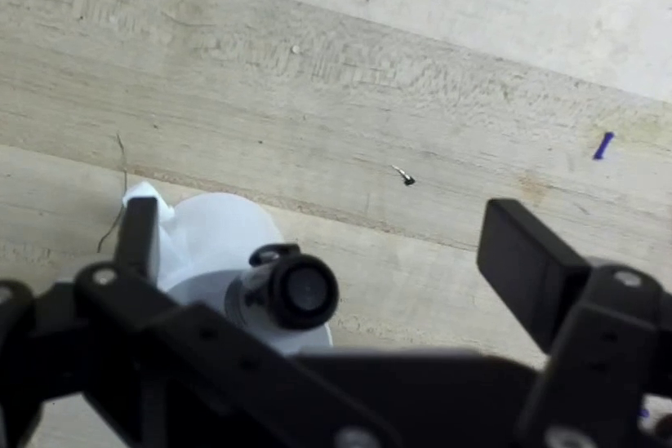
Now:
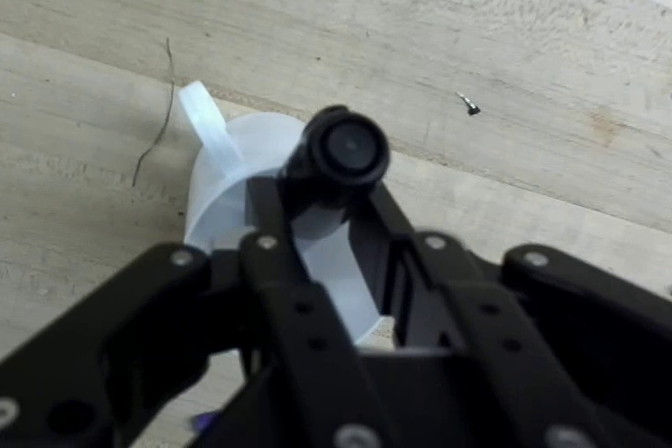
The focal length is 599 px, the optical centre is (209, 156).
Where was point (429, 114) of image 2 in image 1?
[368, 186]
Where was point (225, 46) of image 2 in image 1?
[173, 136]
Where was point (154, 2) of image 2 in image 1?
[104, 100]
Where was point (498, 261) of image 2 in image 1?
[445, 316]
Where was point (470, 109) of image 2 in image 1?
[406, 180]
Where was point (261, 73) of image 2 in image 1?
[208, 157]
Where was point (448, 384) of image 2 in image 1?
on the gripper
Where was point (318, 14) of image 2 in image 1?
[256, 102]
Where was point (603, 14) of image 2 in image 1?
[521, 88]
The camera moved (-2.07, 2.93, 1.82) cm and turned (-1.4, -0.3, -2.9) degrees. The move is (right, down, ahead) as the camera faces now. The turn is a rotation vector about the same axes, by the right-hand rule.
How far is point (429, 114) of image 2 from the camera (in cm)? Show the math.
Same point in image 1: (368, 186)
Lens distortion: small
With the camera's turn undone = (368, 186) rotated by (1.4, 0.3, 2.9) degrees = (370, 179)
Shift in y = 179 − 114 = 65 px
Pixels from centre = 179 − 156 = 23 px
Depth = (focal length × move down − pixels from centre × move ahead) / shift = (599 × 2.93 − 23 × 1.82) / 65 = (1755.07 − 41.86) / 65 = 1713.21 / 65 = 26.4 cm
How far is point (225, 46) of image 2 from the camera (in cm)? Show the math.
Same point in image 1: (173, 136)
Lens distortion: small
With the camera's turn undone = (173, 136) rotated by (1.4, 0.3, 2.9) degrees = (178, 120)
Shift in y = 120 − 46 = 74 px
Pixels from centre = 120 − 156 = -36 px
Depth = (focal length × move down − pixels from centre × move ahead) / shift = (599 × 2.93 − (-36) × 1.82) / 74 = (1755.07 − (-65.52)) / 74 = 1820.59 / 74 = 24.6 cm
